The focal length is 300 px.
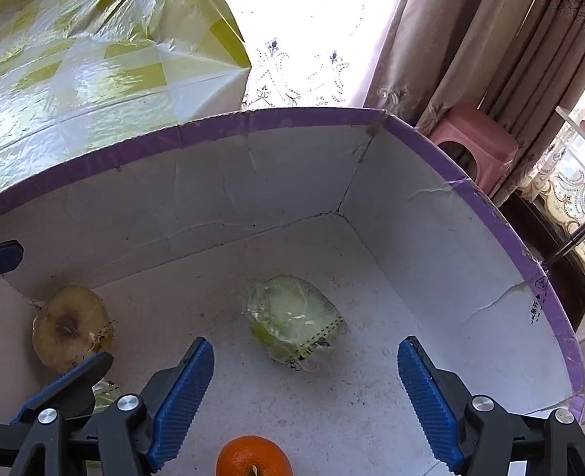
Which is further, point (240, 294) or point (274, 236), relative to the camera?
point (274, 236)

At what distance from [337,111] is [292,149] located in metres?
0.04

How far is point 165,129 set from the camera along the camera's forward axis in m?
0.15

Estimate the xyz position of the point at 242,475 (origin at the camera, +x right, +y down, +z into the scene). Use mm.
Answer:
(-28, 122, 120)

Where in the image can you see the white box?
[403,243]

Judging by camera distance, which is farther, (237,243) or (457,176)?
(237,243)

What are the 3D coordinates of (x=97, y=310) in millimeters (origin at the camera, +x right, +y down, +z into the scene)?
(-128, 43, 164)

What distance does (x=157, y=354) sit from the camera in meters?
0.18

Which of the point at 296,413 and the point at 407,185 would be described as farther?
the point at 407,185

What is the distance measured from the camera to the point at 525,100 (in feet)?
2.94

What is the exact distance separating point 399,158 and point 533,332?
0.508 feet

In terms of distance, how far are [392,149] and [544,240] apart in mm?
1570

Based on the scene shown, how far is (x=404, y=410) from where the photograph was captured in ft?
0.61

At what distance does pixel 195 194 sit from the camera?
19.1 centimetres

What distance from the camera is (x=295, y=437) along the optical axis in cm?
16.6

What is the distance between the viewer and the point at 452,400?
0.218 ft

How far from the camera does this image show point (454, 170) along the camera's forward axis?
0.18m

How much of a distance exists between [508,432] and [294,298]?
0.489ft
